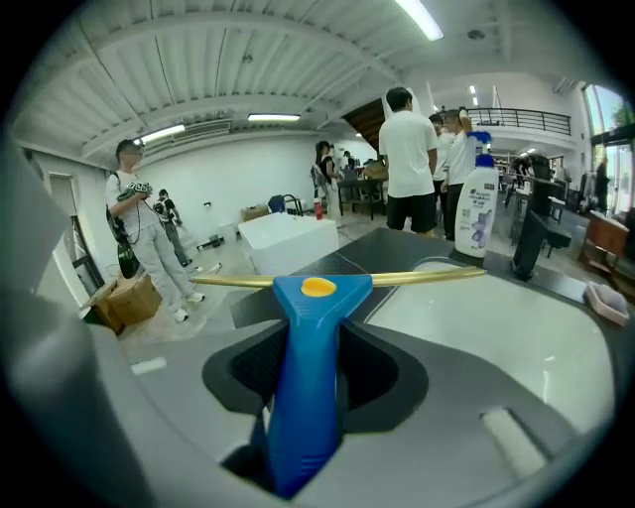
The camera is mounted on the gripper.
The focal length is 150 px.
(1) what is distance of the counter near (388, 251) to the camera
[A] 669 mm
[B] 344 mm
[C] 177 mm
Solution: B
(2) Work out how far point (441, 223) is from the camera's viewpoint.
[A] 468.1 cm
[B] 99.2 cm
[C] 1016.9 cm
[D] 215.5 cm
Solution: D
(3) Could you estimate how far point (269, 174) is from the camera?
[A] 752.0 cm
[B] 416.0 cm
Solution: B
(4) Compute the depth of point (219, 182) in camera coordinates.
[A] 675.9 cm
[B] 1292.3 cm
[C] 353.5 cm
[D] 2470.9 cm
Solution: C
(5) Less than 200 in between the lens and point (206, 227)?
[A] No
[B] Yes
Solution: B
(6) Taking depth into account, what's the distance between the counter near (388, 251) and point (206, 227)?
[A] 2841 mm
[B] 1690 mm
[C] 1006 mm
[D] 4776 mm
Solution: D
